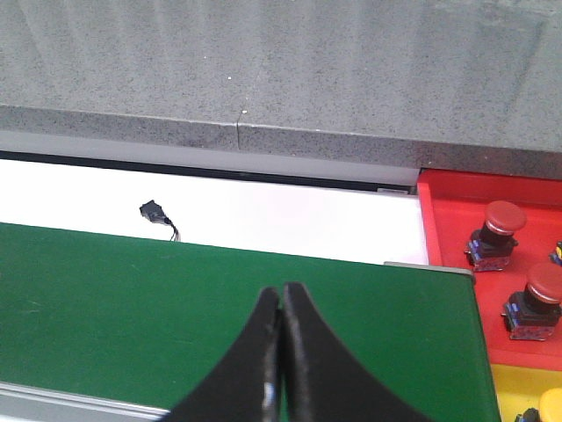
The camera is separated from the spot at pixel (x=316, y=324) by 3.5 inches.
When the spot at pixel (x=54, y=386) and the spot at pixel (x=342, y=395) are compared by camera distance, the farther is the spot at pixel (x=54, y=386).
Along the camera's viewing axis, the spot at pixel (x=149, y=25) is 28.3 inches out.
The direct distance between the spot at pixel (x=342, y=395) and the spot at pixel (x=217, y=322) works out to 11.8 inches.
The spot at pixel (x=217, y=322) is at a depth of 13.8 inches.
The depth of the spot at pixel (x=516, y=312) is 15.7 inches.
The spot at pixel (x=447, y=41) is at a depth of 26.7 inches.
